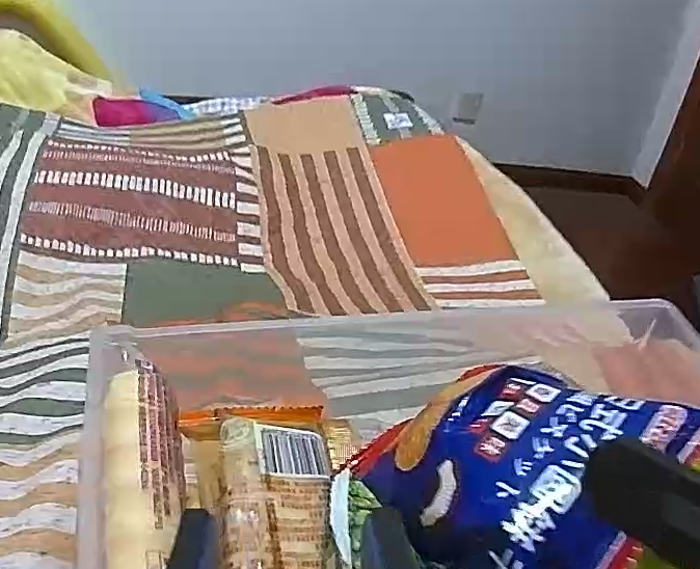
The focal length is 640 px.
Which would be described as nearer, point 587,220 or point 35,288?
point 35,288

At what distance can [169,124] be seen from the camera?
0.66 metres

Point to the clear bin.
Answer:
(503, 329)

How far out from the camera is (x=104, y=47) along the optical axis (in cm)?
133.0

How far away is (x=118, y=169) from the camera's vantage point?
0.52 metres

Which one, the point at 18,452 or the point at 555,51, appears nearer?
the point at 18,452

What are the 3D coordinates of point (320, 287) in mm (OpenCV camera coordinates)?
(-22, 2, 485)

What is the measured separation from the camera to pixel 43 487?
232 millimetres

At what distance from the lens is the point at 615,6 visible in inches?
69.73

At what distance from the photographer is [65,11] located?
1241mm

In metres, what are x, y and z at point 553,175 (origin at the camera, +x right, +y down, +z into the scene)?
(0.699, -0.384, 2.112)

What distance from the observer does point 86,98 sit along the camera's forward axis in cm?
69.2

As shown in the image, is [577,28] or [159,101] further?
[577,28]

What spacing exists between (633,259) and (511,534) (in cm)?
193.2

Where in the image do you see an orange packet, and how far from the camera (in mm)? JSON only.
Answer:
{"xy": [274, 526], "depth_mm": 178}

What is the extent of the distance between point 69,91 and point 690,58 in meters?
2.05

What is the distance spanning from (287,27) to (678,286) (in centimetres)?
137.3

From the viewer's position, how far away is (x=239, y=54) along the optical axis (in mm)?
1476

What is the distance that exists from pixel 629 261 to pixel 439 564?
1.90 meters
